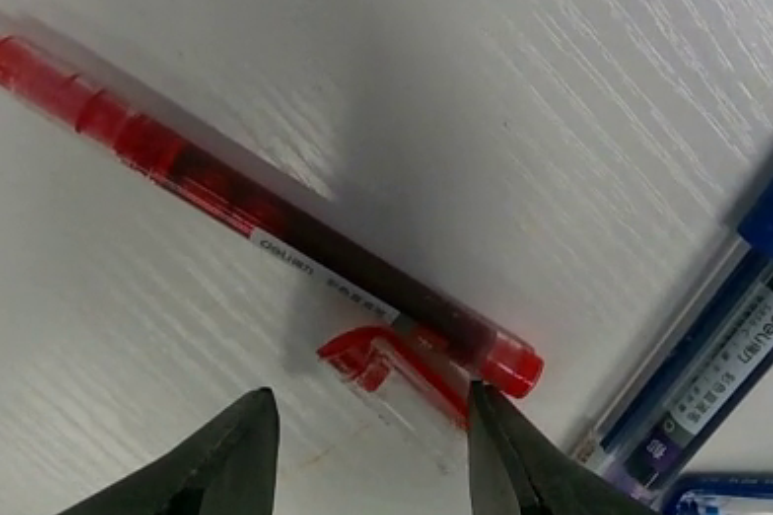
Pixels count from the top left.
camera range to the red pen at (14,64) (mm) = 132
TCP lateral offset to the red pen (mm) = 60 to the left
